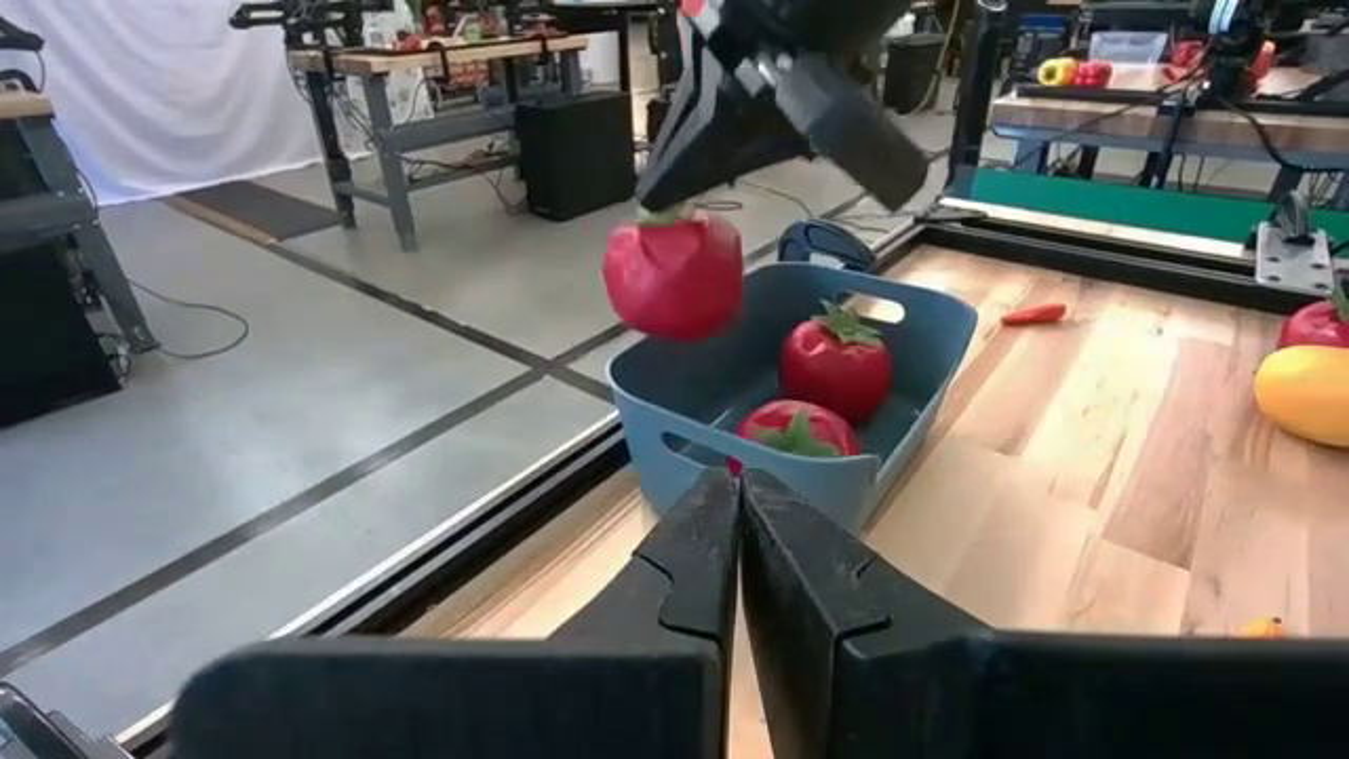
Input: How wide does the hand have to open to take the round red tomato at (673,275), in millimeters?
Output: 67 mm
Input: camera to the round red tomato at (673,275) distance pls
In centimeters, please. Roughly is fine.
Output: 31 cm
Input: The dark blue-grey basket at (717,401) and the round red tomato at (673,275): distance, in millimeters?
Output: 147 mm
